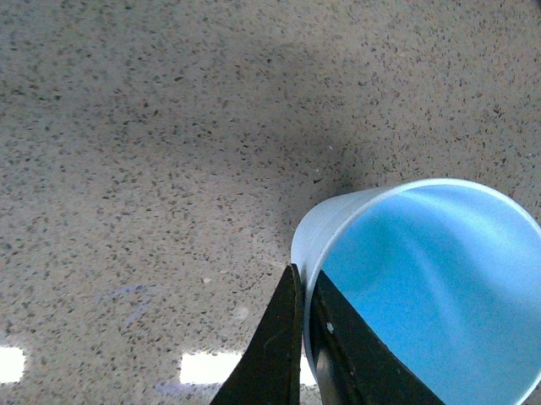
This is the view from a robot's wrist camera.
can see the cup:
Yes.
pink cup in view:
No.
